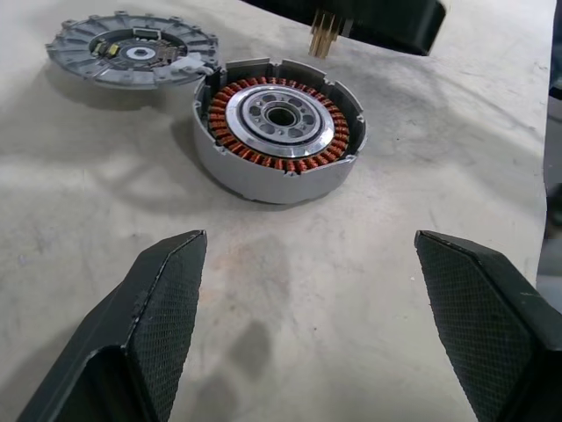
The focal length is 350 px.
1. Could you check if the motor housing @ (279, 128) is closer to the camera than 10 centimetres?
no
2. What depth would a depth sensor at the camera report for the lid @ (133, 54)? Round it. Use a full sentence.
Measured from the camera, the lid @ (133, 54) is 16 centimetres away.
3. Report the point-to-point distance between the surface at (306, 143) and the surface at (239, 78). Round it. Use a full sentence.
The 3D distance between the surface at (306, 143) and the surface at (239, 78) comes to 5 centimetres.
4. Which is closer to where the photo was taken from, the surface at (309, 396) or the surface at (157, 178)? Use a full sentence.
Comparing how far the surface at (309, 396) and the surface at (157, 178) are from the camera, the nearer is the surface at (309, 396).
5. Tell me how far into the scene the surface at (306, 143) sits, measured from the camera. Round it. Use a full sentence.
The scene depth at the surface at (306, 143) is 14 centimetres.
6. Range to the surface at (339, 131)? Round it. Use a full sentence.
Looking through the camera, the surface at (339, 131) is about 15 centimetres away.
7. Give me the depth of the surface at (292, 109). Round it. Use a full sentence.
As far as I can tell, the surface at (292, 109) is 15 centimetres from the camera.
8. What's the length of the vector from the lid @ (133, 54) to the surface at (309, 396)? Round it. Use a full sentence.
The distance of the lid @ (133, 54) from the surface at (309, 396) is about 16 centimetres.
